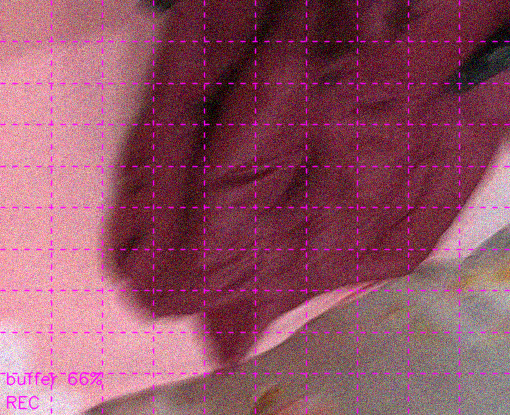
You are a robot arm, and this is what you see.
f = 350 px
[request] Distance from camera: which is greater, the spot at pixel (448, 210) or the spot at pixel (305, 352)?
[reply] the spot at pixel (305, 352)
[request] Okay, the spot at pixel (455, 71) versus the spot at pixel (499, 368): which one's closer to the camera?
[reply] the spot at pixel (455, 71)
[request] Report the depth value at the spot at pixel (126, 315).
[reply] 27.9 centimeters
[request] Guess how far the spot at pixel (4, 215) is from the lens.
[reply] 14.9 centimeters
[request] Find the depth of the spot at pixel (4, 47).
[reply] 9.4 centimeters
